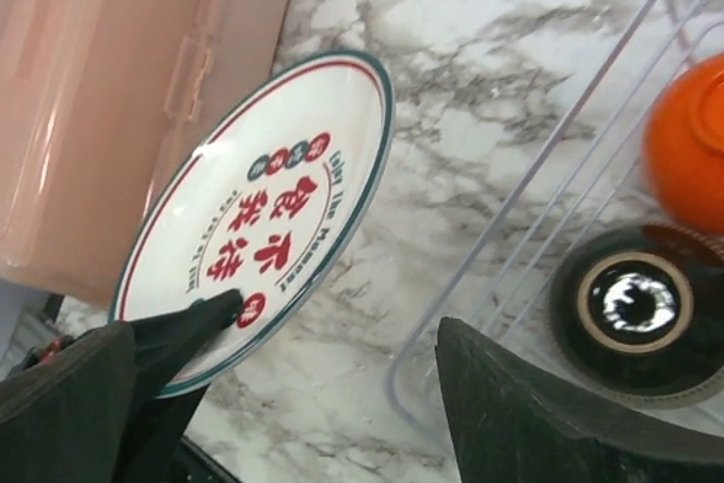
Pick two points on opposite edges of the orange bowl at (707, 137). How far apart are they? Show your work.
True span: about 9.5 cm
Edge pixels: (707, 60), (707, 232)
Apparent span = 232 - 60 = 172 px
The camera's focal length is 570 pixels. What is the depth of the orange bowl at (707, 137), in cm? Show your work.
Depth = focal length * true span / apparent span = 570 * 9.5 / 172 = 31.5 cm
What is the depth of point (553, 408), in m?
0.09
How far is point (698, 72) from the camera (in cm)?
31.3
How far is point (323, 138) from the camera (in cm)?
27.5
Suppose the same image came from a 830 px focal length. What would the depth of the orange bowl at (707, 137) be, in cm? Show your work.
Depth = focal length * true span / apparent span = 830 * 9.5 / 172 = 45.8 cm
